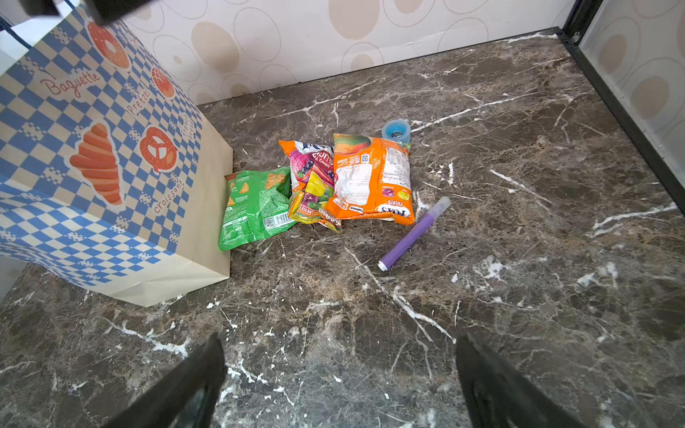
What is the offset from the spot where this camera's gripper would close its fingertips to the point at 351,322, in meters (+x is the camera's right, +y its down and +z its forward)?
(0.012, 0.081, 0.208)

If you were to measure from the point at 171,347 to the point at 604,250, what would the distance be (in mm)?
568

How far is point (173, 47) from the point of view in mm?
572

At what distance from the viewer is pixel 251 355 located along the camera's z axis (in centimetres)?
31.3

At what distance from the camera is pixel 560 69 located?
41.1 cm

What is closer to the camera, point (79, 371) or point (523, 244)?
point (523, 244)

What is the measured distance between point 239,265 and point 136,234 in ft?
0.500

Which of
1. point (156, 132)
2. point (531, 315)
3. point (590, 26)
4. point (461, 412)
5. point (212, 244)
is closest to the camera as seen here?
point (461, 412)

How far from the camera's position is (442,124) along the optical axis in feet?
1.368

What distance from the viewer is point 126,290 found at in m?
0.322

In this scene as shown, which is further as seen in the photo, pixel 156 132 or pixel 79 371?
pixel 79 371

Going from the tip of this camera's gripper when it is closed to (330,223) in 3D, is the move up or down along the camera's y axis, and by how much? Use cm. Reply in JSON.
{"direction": "up", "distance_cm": 3.4}

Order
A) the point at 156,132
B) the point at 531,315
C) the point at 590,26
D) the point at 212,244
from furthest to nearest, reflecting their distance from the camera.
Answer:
the point at 590,26 > the point at 212,244 > the point at 156,132 > the point at 531,315

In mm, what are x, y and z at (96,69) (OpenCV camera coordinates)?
(-247, -134, 241)

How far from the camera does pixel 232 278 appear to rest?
37.3 cm

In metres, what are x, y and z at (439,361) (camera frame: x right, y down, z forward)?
(0.106, 0.154, 0.263)

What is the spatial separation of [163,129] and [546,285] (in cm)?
49.6

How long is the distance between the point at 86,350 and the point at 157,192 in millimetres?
308

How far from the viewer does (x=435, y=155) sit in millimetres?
390

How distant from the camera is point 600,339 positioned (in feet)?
0.787

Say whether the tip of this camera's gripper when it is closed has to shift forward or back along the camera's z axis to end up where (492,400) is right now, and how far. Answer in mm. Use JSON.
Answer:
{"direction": "back", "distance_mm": 20}

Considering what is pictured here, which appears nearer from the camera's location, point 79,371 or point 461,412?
point 461,412

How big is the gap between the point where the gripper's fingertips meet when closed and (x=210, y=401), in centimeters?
4.8

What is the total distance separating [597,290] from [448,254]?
149 millimetres

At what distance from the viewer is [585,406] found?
8.68 inches

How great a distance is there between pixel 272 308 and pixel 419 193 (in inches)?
10.43

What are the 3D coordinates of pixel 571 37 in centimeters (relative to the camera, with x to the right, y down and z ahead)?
(45.8, -32.6, 47.9)
